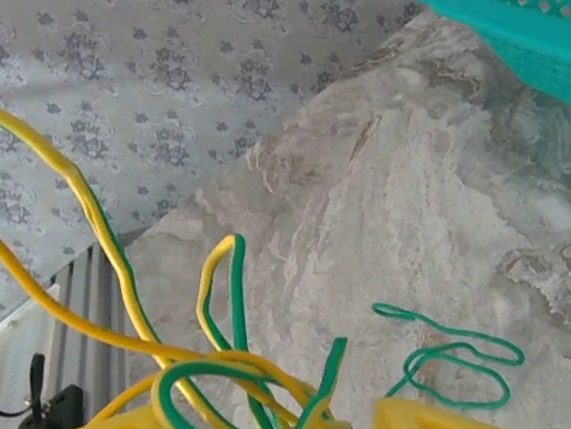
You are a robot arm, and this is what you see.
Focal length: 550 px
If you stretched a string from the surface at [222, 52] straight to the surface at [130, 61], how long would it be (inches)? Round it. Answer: 4in.
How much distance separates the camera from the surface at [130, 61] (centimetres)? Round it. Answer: 54cm.
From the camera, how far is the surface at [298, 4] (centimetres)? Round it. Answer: 56cm.
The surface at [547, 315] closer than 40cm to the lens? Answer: Yes.
